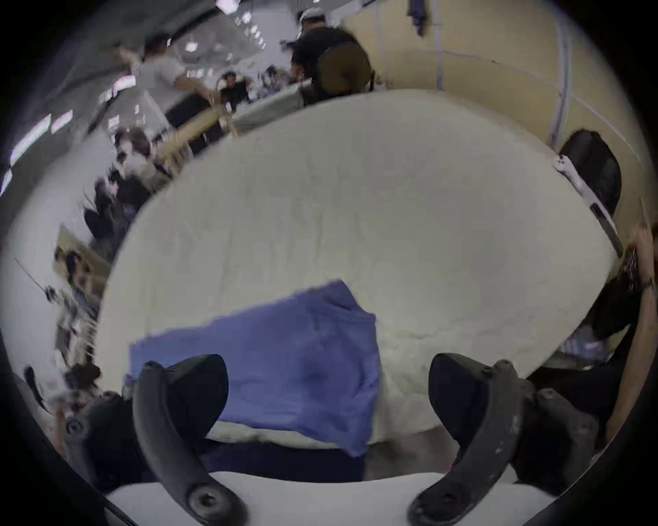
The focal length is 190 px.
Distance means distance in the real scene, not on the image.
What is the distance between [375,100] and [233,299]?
1.047m

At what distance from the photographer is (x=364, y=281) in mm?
270

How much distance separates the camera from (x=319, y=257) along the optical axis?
315 mm

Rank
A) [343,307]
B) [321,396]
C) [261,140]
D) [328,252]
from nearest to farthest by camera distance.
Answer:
[321,396]
[343,307]
[328,252]
[261,140]

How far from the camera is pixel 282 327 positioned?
26.7 cm

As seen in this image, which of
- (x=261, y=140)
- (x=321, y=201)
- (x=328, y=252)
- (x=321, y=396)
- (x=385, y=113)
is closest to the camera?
(x=321, y=396)

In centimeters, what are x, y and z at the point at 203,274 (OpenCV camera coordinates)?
(-28.7, 2.6, 38.6)

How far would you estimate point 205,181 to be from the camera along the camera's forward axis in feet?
2.387

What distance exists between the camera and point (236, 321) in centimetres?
29.6

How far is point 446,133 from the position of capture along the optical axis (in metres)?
0.425

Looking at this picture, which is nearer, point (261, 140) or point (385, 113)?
point (385, 113)

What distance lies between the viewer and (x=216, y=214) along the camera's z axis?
50.5cm

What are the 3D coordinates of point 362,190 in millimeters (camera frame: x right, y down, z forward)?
(67, -147, 370)

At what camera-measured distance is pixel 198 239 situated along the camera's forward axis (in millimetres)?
470

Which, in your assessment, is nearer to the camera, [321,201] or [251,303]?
[251,303]

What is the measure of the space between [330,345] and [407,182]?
33.2 centimetres

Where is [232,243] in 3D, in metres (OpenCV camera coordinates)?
(-0.216, -0.044, 0.404)

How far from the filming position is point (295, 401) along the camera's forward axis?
0.211 meters

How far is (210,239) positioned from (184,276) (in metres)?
0.117

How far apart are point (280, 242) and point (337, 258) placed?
4.74 inches

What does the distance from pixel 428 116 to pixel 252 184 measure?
0.659 metres

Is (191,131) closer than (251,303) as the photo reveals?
No

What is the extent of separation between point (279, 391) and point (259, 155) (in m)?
0.762
